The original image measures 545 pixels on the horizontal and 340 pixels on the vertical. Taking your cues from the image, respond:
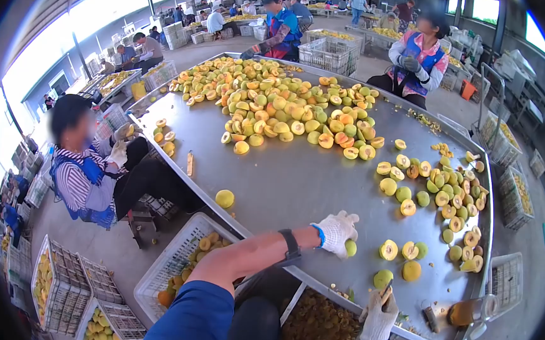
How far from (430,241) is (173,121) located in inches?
55.68

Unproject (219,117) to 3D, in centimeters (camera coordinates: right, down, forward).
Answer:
(-28.4, -28.0, 99.1)

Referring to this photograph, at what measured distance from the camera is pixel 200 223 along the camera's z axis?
81.9 centimetres

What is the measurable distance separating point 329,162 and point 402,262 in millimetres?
462

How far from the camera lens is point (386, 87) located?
4.066 feet

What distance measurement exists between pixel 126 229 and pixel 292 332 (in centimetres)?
125.8

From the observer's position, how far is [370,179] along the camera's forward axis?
2.147ft

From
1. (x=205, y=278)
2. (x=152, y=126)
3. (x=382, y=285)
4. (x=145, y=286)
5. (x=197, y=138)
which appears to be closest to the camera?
(x=205, y=278)

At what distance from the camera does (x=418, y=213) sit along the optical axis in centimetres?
54.5

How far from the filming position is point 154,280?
64.7 cm

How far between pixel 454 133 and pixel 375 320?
1.180m

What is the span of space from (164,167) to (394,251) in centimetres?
109.1

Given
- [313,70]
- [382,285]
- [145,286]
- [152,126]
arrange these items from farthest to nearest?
[313,70] > [152,126] > [145,286] > [382,285]

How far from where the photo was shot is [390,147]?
30.21 inches

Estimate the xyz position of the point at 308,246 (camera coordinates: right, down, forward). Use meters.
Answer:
(0.080, 0.169, 0.403)

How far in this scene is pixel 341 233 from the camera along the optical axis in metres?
0.438

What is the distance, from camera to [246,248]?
34.0 centimetres

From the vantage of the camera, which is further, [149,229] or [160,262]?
[149,229]

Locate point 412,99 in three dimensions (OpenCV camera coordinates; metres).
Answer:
(1.054, -0.558, 1.127)

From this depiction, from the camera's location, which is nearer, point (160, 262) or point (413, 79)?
point (160, 262)

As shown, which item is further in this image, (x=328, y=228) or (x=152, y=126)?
(x=152, y=126)

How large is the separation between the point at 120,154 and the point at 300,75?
1245 mm

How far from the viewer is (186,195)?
1.073 meters
